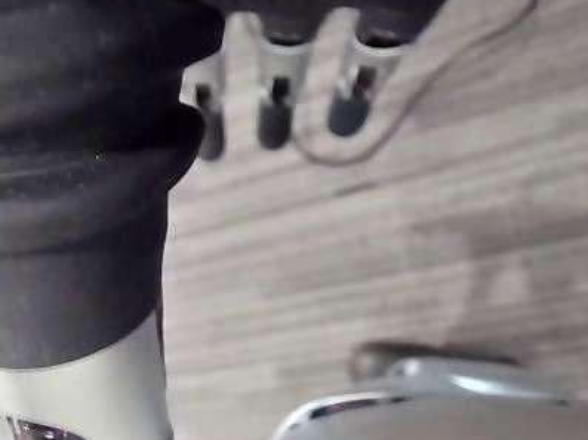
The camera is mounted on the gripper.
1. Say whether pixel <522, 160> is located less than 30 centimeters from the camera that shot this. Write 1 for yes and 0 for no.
0
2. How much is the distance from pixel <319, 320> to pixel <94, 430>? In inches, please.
20.7 inches.
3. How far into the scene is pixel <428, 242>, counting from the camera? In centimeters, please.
56.1 centimeters.
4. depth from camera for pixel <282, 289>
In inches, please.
23.5 inches.
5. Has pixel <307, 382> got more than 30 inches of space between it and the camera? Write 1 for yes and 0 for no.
0
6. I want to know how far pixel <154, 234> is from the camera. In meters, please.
0.062 meters.
